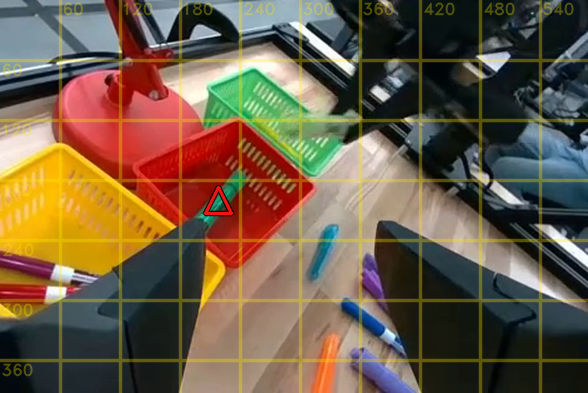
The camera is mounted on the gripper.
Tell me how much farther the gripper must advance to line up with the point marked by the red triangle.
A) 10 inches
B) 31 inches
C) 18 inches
A
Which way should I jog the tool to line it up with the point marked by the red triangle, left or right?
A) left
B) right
A
